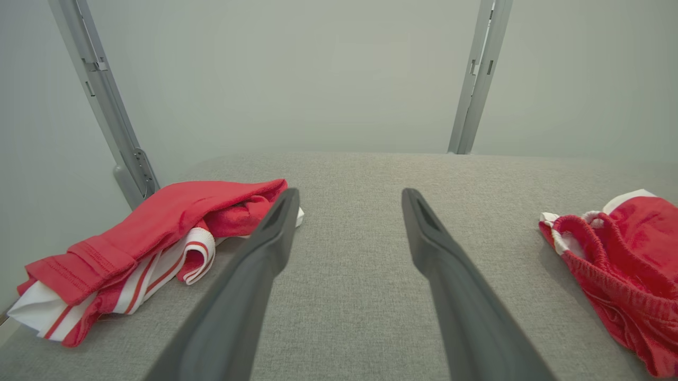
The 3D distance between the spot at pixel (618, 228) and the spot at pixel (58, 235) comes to 919 mm.
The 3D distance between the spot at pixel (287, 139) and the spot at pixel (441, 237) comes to 738 mm.
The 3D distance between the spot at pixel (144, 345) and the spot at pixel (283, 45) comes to 661 mm.
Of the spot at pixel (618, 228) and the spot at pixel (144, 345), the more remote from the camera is the spot at pixel (618, 228).
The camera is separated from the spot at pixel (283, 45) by 652 mm.
